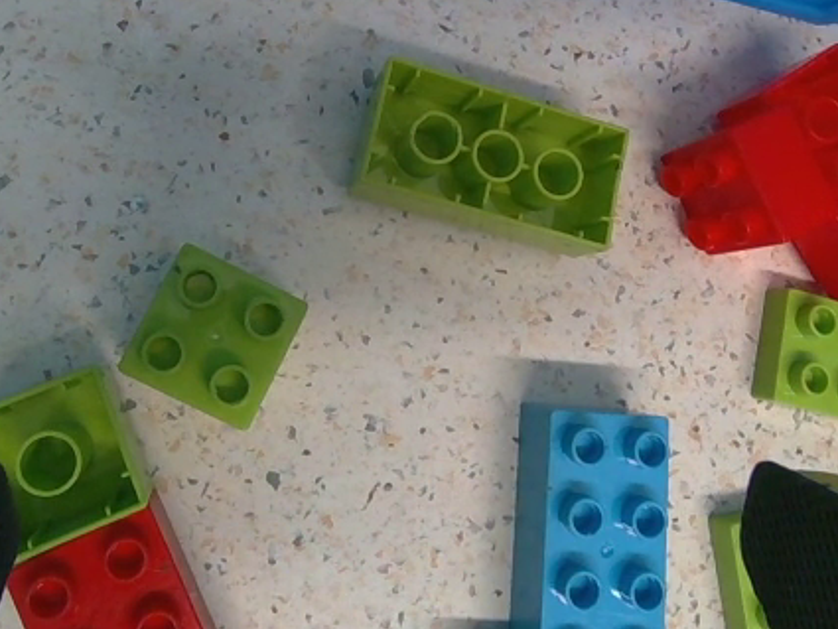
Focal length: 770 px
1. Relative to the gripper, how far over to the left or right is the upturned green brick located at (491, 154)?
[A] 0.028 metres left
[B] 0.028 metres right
[B] 0.028 metres right
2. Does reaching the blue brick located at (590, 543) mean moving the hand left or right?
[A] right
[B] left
[A] right
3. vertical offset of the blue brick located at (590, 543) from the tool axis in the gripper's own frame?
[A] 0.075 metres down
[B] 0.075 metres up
[A] 0.075 metres down
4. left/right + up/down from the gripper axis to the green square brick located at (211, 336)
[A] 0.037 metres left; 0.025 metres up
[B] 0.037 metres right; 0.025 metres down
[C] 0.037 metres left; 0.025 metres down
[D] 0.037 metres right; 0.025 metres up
[C] 0.037 metres left; 0.025 metres down
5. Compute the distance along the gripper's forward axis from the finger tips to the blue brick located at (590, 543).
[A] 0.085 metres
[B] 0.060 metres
[B] 0.060 metres
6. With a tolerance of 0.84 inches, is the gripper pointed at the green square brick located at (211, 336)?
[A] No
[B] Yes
[A] No
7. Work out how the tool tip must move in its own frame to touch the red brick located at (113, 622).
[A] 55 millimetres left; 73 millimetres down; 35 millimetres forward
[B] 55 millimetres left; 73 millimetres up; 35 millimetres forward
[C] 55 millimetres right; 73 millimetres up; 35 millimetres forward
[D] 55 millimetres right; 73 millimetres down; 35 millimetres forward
[A] 55 millimetres left; 73 millimetres down; 35 millimetres forward
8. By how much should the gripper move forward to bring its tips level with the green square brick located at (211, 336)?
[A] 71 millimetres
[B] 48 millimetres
[A] 71 millimetres
